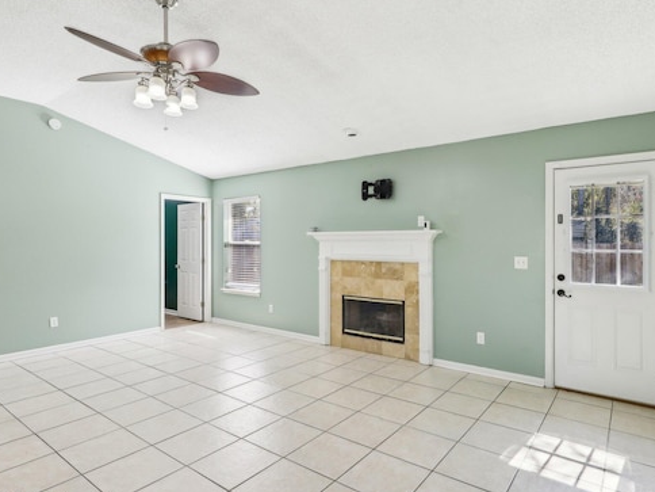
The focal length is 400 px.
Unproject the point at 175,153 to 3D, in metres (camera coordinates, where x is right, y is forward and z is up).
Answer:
(-2.22, 5.97, 1.36)

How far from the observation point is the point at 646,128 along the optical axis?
3185 millimetres

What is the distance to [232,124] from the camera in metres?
4.59

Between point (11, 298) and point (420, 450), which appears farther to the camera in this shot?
point (11, 298)

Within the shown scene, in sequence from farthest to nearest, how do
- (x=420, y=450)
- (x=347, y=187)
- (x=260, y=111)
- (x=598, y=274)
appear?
1. (x=347, y=187)
2. (x=260, y=111)
3. (x=598, y=274)
4. (x=420, y=450)

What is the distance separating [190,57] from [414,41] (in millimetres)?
1476

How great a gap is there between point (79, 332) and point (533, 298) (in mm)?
5517

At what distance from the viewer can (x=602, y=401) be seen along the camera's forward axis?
337cm

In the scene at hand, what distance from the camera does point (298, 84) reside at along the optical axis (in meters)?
3.55

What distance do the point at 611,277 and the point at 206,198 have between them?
5907 mm

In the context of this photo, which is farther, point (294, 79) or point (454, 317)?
point (454, 317)

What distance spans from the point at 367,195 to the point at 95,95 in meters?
3.22

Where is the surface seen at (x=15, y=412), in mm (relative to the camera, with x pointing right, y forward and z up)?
(-2531, 3447, -1353)

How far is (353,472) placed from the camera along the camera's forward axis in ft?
8.06

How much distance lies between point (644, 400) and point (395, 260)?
8.64 ft

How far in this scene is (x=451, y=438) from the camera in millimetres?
2828

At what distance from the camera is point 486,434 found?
9.44ft

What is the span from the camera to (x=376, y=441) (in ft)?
9.26

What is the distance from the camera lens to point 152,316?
6.22 m

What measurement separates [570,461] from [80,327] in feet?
18.4

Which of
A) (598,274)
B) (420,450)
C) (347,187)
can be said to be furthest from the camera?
(347,187)

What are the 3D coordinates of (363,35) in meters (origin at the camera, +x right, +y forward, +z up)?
(0.25, 2.72, 1.46)

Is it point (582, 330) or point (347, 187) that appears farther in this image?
point (347, 187)
